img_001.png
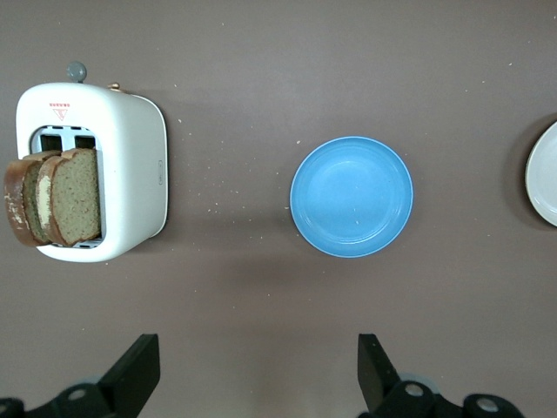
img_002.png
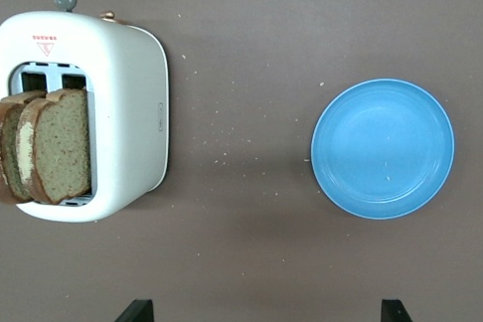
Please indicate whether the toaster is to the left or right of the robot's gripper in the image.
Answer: Left
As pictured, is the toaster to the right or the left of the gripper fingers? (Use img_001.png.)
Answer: Left
